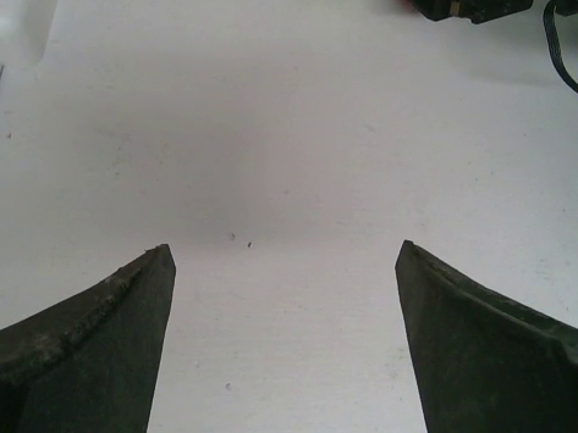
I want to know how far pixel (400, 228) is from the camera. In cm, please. roughly 31.9 cm
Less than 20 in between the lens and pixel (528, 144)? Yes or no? yes
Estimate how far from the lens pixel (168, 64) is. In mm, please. roughly 311 mm
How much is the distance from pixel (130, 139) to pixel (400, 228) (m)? roughly 0.183 m
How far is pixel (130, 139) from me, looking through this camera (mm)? roughly 294 mm
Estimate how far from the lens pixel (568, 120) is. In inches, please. roughly 14.6 in
